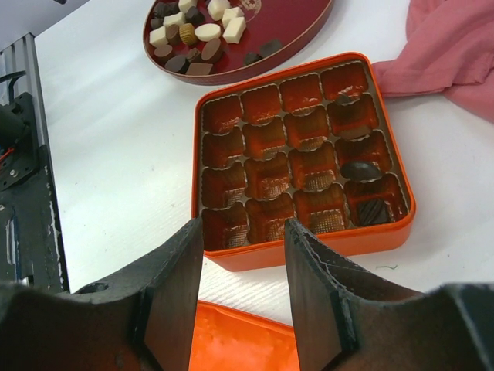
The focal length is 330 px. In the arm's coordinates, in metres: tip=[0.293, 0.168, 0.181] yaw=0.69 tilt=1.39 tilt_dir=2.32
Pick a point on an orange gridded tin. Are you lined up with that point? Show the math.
Orange gridded tin: pixel (282, 127)
Spot straight below the gripper: (303, 293)
Error right in the image ≈ -0.002 m
Error up in the image ≈ 0.153 m
Image right, in the arm's axes = (cos(yaw), sin(yaw)) = (cos(0.69), sin(0.69)) = (0.771, 0.637)
Image up, in the arm's axes = (-sin(yaw), cos(yaw)) = (-0.637, 0.771)
Move = error right × image right + error up × image up = -0.002 × (0.771, 0.637) + 0.153 × (-0.637, 0.771) = (-0.099, 0.117) m
Target = tip + move = (0.293, 0.168) + (-0.099, 0.117) = (0.194, 0.285) m
Length of the move = √((-0.099)² + 0.117²) = 0.153 m
Lined up (within 0.02 m)? 0.153 ≥ 0.02, so no
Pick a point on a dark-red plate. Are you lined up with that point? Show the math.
Dark-red plate: pixel (287, 21)
Spot straight below the gripper: (303, 293)
Error right in the image ≈ 0.008 m, after correcting for the viewing angle (in raw pixels, the point is left of the landing spot)
Error up in the image ≈ 0.355 m
Image right, in the arm's axes = (cos(yaw), sin(yaw)) = (cos(0.69), sin(0.69)) = (0.771, 0.637)
Image up, in the arm's axes = (-sin(yaw), cos(yaw)) = (-0.637, 0.771)
Move = error right × image right + error up × image up = 0.008 × (0.771, 0.637) + 0.355 × (-0.637, 0.771) = (-0.220, 0.279) m
Target = tip + move = (0.293, 0.168) + (-0.220, 0.279) = (0.073, 0.447) m
Length of the move = √((-0.220)² + 0.279²) = 0.355 m
Lined up (within 0.02 m)? 0.355 ≥ 0.02, so no
